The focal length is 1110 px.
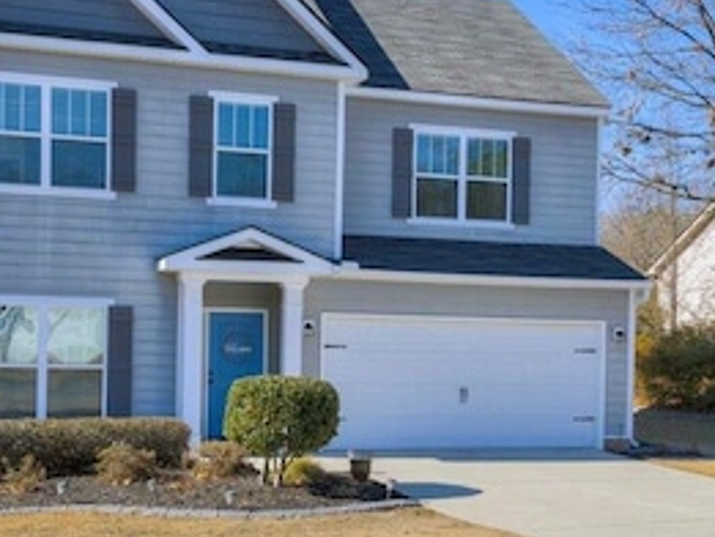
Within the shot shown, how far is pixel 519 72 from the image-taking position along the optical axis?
1971cm

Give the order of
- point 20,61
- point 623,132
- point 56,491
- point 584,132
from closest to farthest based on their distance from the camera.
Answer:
point 56,491 < point 20,61 < point 584,132 < point 623,132

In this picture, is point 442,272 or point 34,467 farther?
point 442,272

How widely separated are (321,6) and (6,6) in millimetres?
5922

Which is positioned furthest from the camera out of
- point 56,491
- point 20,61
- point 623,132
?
point 623,132

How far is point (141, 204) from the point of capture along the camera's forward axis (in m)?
16.2

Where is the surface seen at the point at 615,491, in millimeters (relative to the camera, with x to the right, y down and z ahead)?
(3153, 2736, 13368)

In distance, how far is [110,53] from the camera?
16051mm

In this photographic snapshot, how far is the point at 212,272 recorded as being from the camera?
15855mm

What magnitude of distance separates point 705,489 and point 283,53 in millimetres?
8811

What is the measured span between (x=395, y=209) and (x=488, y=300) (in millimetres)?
2178

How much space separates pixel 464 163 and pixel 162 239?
17.9 feet

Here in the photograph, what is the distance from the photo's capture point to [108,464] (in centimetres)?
1269

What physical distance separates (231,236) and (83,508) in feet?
18.3

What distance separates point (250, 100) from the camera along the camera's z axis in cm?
1688

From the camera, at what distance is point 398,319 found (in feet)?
57.3

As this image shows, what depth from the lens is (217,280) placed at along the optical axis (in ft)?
54.8

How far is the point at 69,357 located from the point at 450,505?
641 cm

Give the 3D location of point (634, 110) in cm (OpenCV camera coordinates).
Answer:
(651, -368, 2623)

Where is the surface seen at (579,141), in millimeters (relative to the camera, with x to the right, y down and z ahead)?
(3865, -2203, 19399)

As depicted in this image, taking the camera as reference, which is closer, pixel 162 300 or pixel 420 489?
pixel 420 489

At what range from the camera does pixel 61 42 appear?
51.6ft

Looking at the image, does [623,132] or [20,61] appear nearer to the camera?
[20,61]
